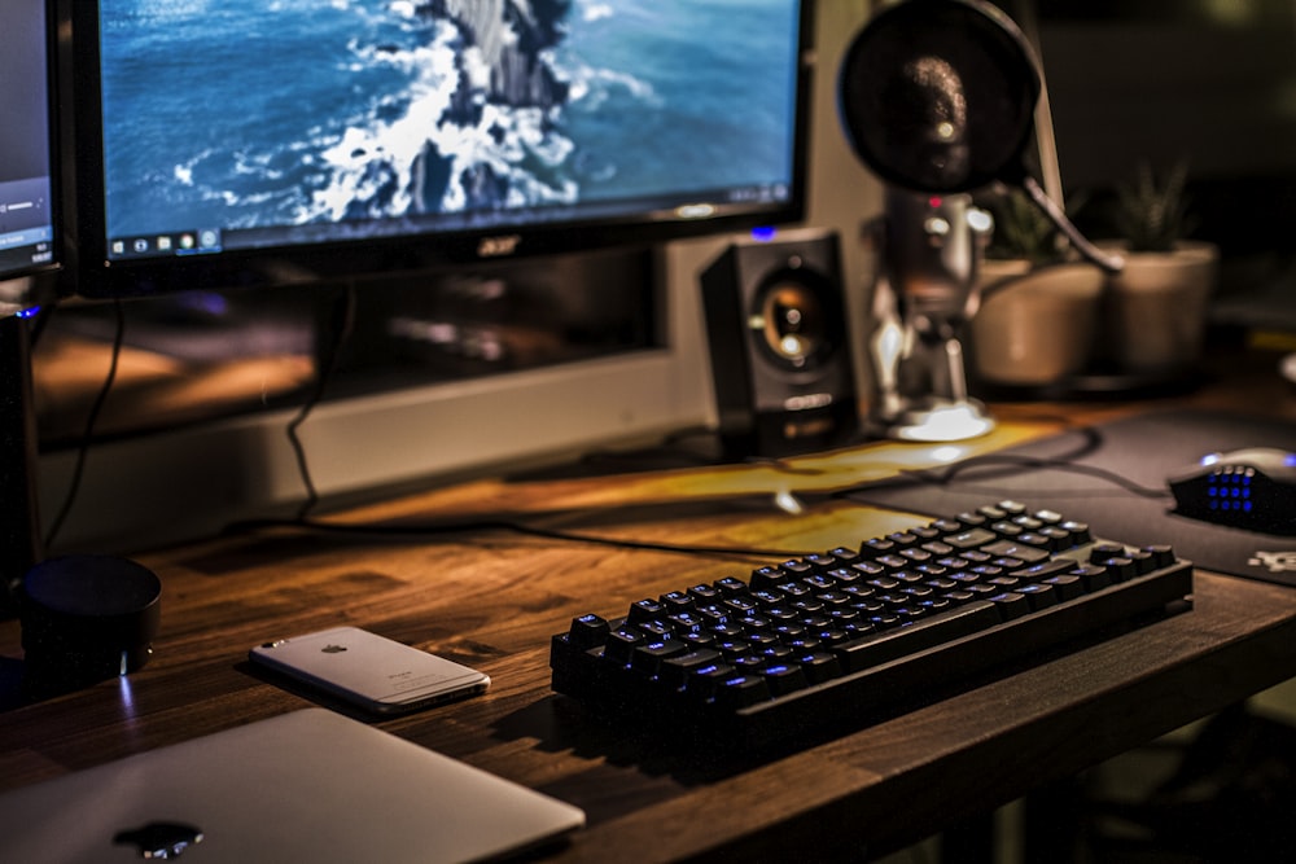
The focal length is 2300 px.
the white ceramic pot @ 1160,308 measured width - 117 mm
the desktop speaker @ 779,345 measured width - 99 mm
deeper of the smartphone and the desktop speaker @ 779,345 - the desktop speaker
